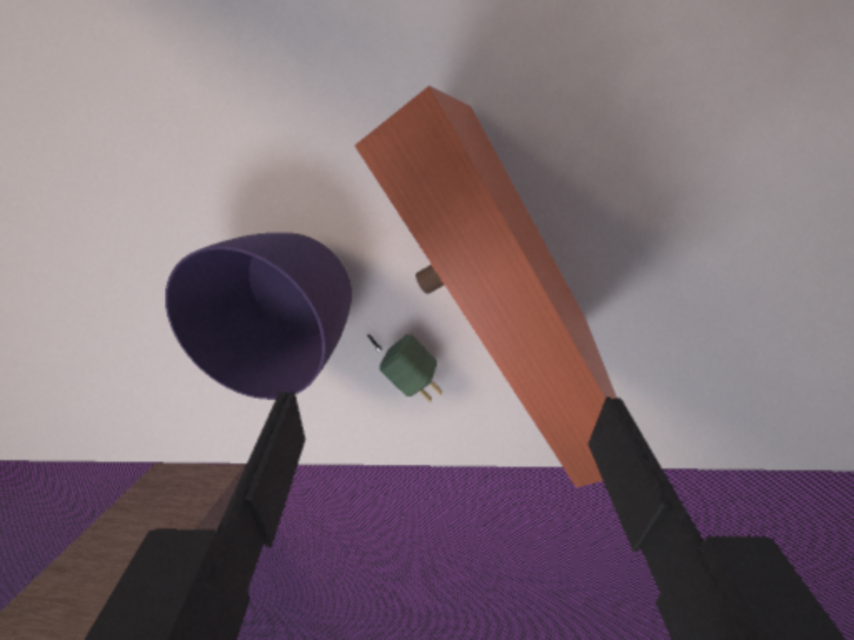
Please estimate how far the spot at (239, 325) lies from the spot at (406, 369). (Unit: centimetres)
Approx. 15.1 centimeters.
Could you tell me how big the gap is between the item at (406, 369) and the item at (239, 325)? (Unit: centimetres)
Approx. 3.9 centimeters.
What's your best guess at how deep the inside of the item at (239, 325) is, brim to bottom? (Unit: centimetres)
Approx. 8.0 centimeters.
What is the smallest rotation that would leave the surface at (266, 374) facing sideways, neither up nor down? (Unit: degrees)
Approx. 5 deg.
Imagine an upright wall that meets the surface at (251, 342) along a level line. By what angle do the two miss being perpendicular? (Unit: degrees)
Approx. 81 deg.
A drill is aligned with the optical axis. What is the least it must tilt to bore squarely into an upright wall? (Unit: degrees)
Approx. 61 deg.
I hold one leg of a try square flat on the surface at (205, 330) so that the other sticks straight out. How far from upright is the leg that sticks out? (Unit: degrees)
Approx. 86 deg.
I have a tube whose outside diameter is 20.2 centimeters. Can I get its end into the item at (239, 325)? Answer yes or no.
No.
